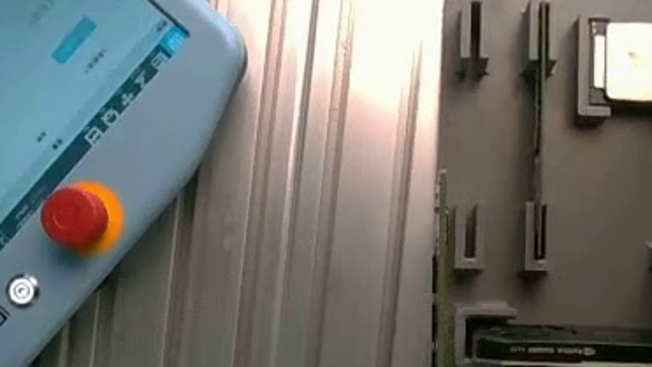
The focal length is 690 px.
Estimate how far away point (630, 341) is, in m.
0.310
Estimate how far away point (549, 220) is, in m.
0.363
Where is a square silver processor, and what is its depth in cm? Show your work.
Pixel: (638, 55)
Edges: (639, 102), (641, 23)
Apparent size = sqrt((641 - 639)^2 + (102 - 23)^2) = 79 px
True size: about 4.3 cm
Distance = focal length * true size / apparent size = 690 * 4.3 / 79 = 37.6 cm
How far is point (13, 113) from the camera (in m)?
0.361
